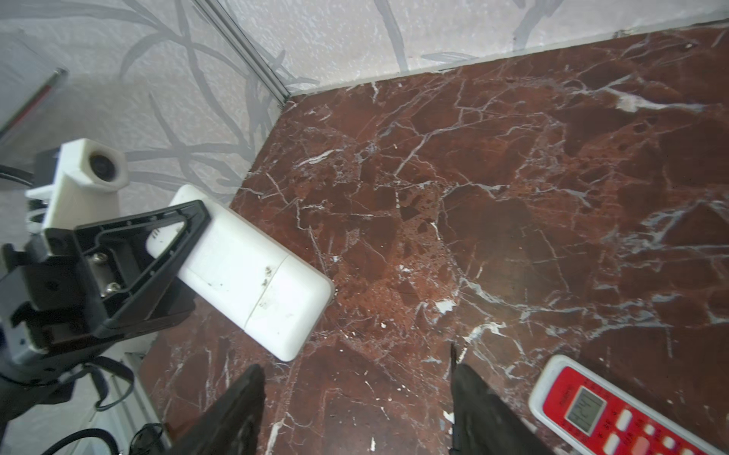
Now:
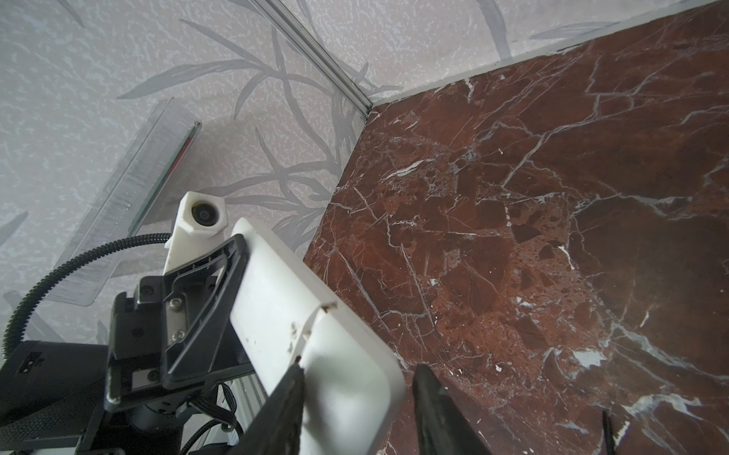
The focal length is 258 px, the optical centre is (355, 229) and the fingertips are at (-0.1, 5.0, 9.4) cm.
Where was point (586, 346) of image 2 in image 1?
[444, 297]
